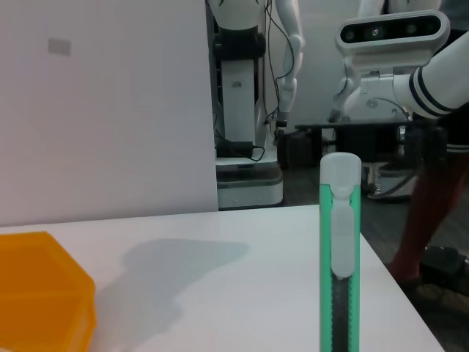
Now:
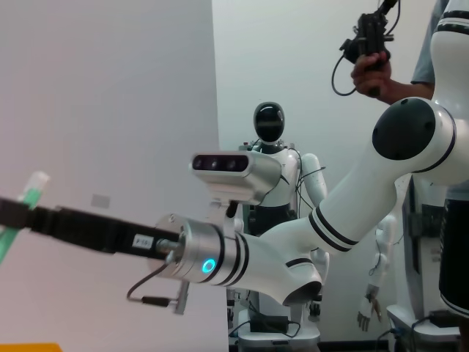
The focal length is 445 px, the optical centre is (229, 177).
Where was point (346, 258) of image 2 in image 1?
[312, 82]
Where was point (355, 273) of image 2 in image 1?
[319, 97]
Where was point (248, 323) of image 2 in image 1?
[214, 149]
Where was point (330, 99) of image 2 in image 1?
out of view
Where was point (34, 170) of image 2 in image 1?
out of view
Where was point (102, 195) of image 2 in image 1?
[59, 39]
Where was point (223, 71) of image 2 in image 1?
out of view
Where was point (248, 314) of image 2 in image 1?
[213, 140]
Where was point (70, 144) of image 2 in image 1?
out of view
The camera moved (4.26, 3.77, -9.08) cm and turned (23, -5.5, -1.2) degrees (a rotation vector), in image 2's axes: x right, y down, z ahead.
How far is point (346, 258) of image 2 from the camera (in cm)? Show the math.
Same point in image 1: (312, 82)
Lens distortion: small
Corrected for the turn = (312, 82) rotated by (-23, 5.5, 1.2) degrees = (357, 265)
Shift in x = 357 - 346 = 11 px
Pixels from centre = 357 - 229 = 128 px
Depth = (focal length * move right - pixels from centre * move ahead) / shift = (445 * 4.26 - 128 * (-9.08)) / 11 = (1895.7 - (-1162.24)) / 11 = 3057.94 / 11 = 278.0 cm
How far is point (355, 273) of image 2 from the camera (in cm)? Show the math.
Same point in image 1: (319, 97)
Lens distortion: small
Corrected for the turn = (319, 97) rotated by (-23, 5.5, 1.2) degrees = (366, 281)
Shift in x = 366 - 355 = 11 px
Pixels from centre = 366 - 229 = 137 px
Depth = (focal length * move right - pixels from centre * move ahead) / shift = (445 * 4.26 - 137 * (-9.08)) / 11 = (1895.7 - (-1243.96)) / 11 = 3139.66 / 11 = 285.4 cm
